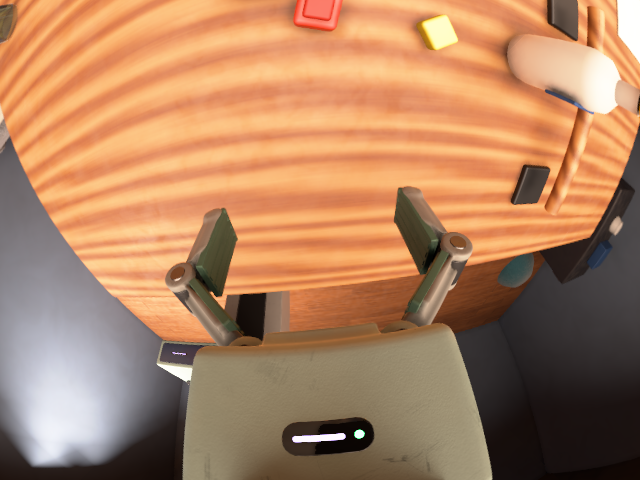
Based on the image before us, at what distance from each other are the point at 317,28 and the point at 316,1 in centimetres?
3.3

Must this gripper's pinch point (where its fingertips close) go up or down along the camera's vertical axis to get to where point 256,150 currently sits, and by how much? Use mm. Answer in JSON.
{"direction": "up", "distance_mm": 98}

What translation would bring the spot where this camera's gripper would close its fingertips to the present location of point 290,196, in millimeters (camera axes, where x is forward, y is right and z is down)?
(200, -38, -46)

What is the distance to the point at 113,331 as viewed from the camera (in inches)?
65.25

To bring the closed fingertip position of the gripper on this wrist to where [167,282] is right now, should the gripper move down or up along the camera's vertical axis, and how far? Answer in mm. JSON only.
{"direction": "down", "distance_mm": 34}

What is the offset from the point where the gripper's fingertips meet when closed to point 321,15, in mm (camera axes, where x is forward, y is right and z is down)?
(20, 5, -193)

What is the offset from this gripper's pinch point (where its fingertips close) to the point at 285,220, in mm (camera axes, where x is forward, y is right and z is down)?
(228, -49, -14)

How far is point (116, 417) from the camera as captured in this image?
126.9cm

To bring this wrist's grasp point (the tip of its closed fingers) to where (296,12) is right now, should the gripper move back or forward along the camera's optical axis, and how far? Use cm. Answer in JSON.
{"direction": "forward", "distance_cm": 2.3}

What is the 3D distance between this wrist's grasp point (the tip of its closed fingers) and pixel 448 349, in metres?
0.10

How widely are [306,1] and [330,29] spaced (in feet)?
0.13

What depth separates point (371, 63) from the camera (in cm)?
21.7

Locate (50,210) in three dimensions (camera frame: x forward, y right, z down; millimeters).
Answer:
(282, -586, -64)

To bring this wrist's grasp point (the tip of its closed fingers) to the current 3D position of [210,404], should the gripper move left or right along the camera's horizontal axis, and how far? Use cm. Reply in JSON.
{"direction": "left", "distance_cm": 2.2}

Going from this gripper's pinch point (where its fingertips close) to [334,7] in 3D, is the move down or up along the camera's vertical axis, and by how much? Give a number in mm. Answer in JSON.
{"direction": "up", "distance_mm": 208}

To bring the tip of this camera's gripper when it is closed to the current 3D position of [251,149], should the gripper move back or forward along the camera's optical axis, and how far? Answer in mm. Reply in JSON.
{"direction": "forward", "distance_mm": 147}

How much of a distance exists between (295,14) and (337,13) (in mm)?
41

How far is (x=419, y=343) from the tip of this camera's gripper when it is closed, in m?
0.10

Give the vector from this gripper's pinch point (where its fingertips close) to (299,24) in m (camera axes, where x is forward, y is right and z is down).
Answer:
(0.033, -0.016, -0.195)

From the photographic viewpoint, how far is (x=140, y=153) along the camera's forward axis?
0.851 ft
